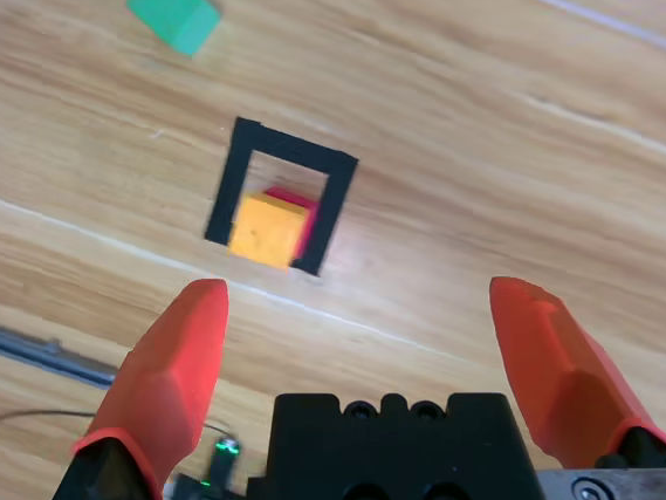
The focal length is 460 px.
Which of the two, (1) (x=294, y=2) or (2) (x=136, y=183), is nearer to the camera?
(1) (x=294, y=2)

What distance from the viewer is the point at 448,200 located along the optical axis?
36.8cm

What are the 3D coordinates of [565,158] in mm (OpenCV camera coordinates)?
(182, -71, 356)

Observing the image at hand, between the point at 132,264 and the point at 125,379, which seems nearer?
the point at 125,379

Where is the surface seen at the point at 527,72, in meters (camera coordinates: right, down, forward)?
(0.146, -0.134, 0.346)

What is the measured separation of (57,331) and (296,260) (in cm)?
22.7

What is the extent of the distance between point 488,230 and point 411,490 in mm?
331

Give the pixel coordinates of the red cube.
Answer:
(292, 199)

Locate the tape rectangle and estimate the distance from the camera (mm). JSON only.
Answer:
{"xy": [228, 183], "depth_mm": 375}

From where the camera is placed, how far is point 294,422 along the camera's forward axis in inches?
2.97

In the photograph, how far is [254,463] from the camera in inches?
16.67

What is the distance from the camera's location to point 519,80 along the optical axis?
0.347 metres

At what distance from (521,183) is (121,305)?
35.1 centimetres

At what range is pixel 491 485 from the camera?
0.065 m

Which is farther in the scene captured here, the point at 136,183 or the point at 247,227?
the point at 136,183

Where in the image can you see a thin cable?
(40, 413)

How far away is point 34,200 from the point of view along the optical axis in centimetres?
38.7

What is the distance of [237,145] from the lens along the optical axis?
0.369 meters

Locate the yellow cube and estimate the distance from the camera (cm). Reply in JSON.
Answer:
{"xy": [268, 228], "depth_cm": 30.1}

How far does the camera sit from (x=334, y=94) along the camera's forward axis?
358 millimetres

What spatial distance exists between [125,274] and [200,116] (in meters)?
0.149
